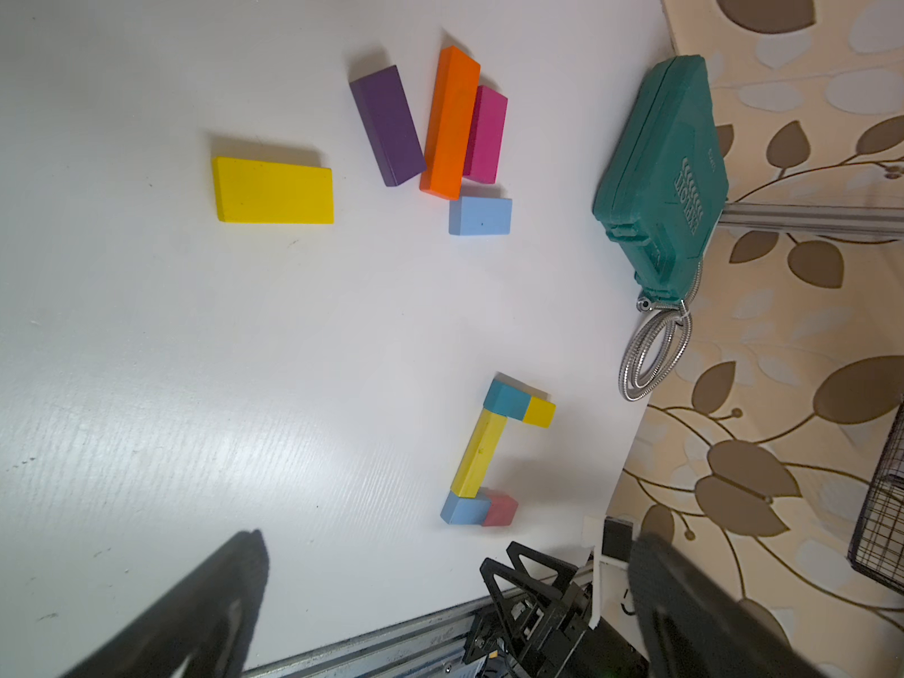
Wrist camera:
the purple block at x=388, y=125 width estimate	0.032 meters.
farther item, the small yellow block at x=540, y=412 vs the loose light blue block at x=480, y=216	The small yellow block.
farther from camera (the magenta block at x=485, y=134 vs the flat yellow block at x=273, y=190)	The magenta block.
